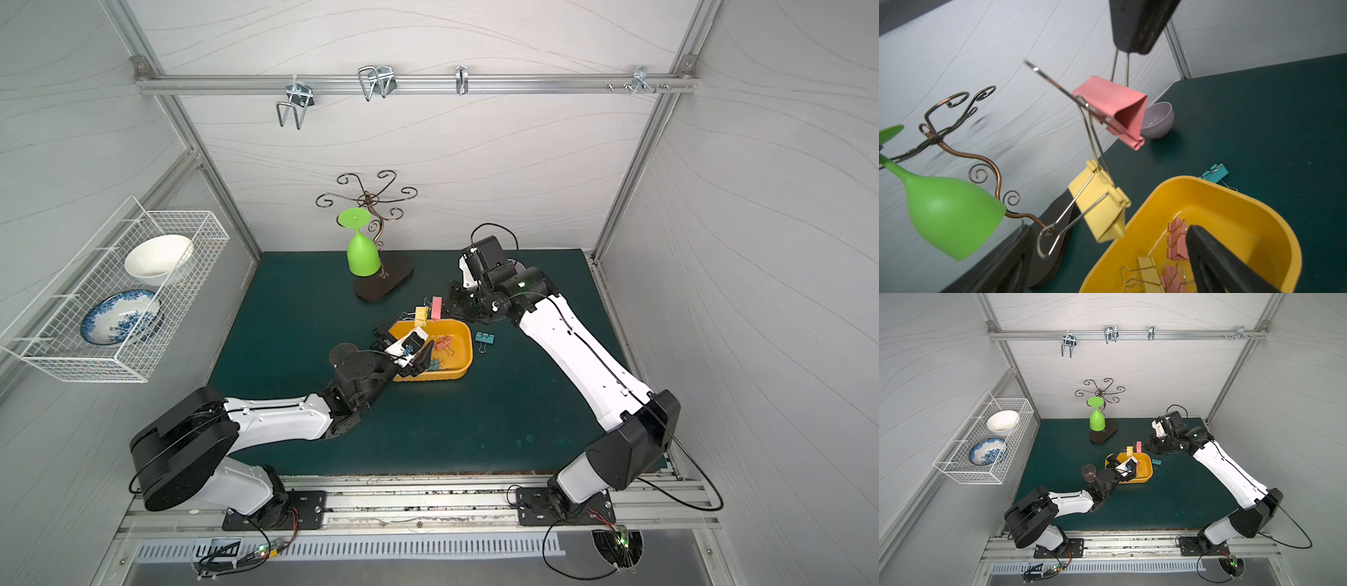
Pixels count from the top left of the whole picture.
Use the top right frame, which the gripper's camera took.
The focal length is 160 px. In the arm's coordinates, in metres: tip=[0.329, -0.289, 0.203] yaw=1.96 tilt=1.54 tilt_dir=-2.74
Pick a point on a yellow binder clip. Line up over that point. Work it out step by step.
Yellow binder clip: at (1101, 205)
Where the gripper would land: (1110, 234)
Gap right in the picture ≈ 0.002 m
Gap up in the picture ≈ 0.009 m
Picture right, in the arm's axes = (cos(yaw), sin(yaw)) = (cos(1.96), sin(1.96)) = (-0.379, 0.925)
Picture up, in the arm's axes = (-sin(yaw), cos(yaw)) = (-0.925, -0.379)
Move = gap right × picture right + gap up × picture up = 0.002 × (-0.379, 0.925) + 0.009 × (-0.925, -0.379) = (-0.009, -0.002) m
Target = tip + move = (0.329, -0.289) + (-0.009, -0.002) = (0.320, -0.291) m
Distance to move = √((-0.009)² + (-0.002)²) = 0.009 m
Lined up before moving (within 0.02 m)? 0.009 < 0.02, so yes
